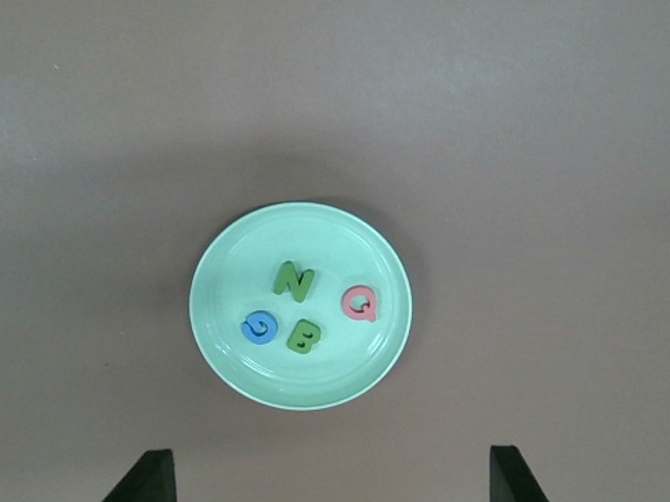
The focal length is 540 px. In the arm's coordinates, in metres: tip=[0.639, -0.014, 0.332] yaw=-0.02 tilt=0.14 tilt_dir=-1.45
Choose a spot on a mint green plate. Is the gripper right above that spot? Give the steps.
Mint green plate: pixel (326, 240)
Where the gripper would land: (344, 236)
Gap right in the picture ≈ -0.016 m
Gap up in the picture ≈ -0.003 m
Picture right, in the arm's axes = (cos(yaw), sin(yaw)) = (cos(-0.02), sin(-0.02)) = (1.000, -0.020)
Picture up, in the arm's axes = (-sin(yaw), cos(yaw)) = (0.020, 1.000)
Move = gap right × picture right + gap up × picture up = -0.016 × (1.000, -0.020) + (-0.003) × (0.020, 1.000) = (-0.016, -0.003) m
Target = tip + move = (0.639, -0.014) + (-0.016, -0.003) = (0.623, -0.017) m
Distance to move = √((-0.016)² + (-0.003)²) = 0.016 m
Lined up (within 0.02 m)? 0.016 < 0.02, so yes
